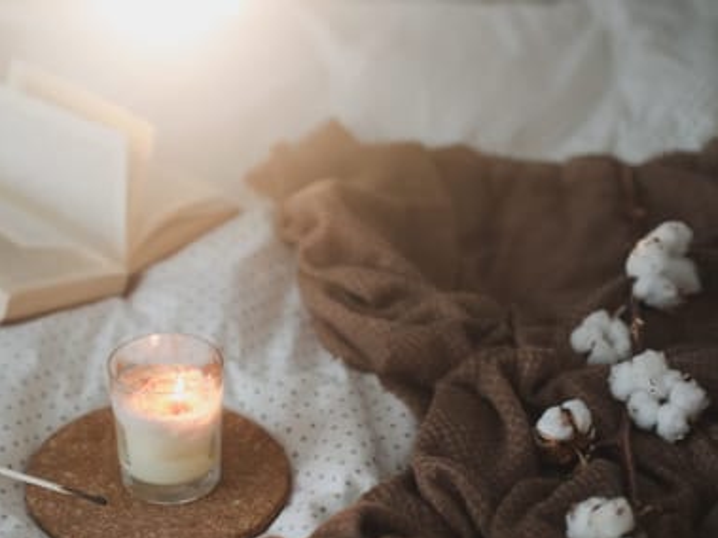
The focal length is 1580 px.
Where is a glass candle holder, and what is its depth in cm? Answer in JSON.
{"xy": [167, 415], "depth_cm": 93.6}
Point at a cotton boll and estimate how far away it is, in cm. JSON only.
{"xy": [664, 266], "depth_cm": 105.3}
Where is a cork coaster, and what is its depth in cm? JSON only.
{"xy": [156, 521], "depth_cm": 94.3}
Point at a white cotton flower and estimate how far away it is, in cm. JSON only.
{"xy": [658, 394], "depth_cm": 95.8}
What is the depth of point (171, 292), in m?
1.14
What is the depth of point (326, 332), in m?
1.09
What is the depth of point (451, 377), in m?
1.01
